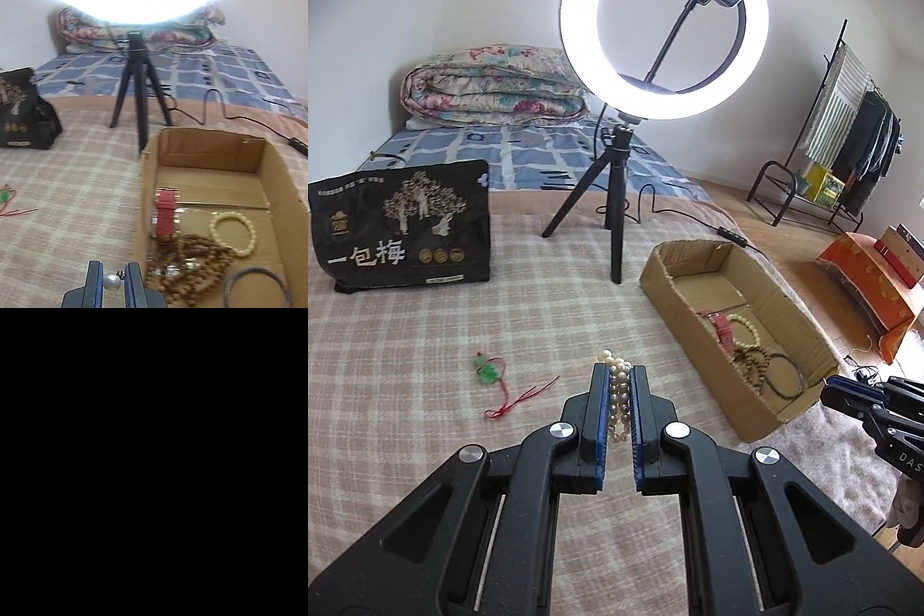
The Euclidean distance from the cardboard box at (x=286, y=217) to the red strap at (x=165, y=217) measures 149 millimeters.
The Euclidean distance from the spot at (x=16, y=133) to the small silvery pearl stud at (x=112, y=282) measures 391 millimeters.
The Euclidean distance from the spot at (x=54, y=41) to the spot at (x=244, y=86) measures 909 millimeters.
The Euclidean distance from the spot at (x=280, y=20) to the spot at (x=9, y=106) measures 1608 millimeters.
The Euclidean distance from the spot at (x=256, y=251) to the spot at (x=133, y=121) measures 338 millimeters.
From where the picture was taken, the red strap at (x=165, y=217) is about 238 millimeters away.
Comparing the small silvery pearl stud at (x=112, y=282) with the cardboard box at (x=286, y=217), the nearer to the camera is the small silvery pearl stud.
